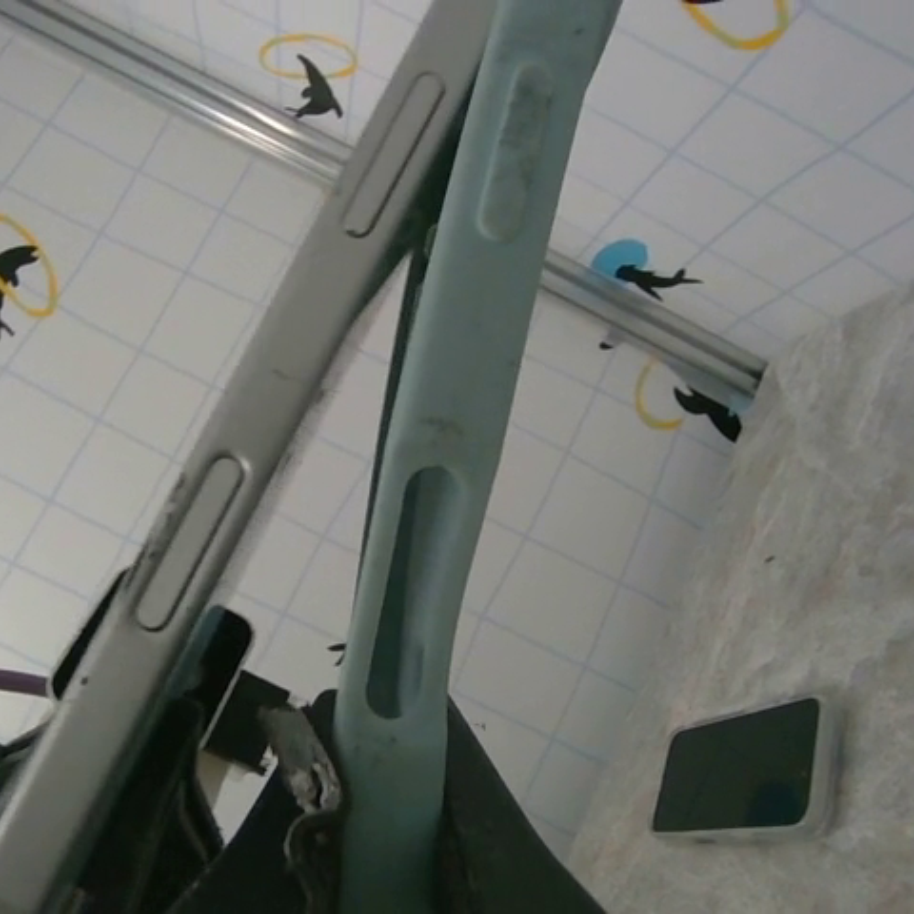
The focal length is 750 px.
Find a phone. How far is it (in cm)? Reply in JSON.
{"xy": [749, 775], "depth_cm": 41.5}
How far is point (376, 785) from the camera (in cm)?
7.2
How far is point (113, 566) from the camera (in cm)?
65.5
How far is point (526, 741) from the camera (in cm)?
66.6
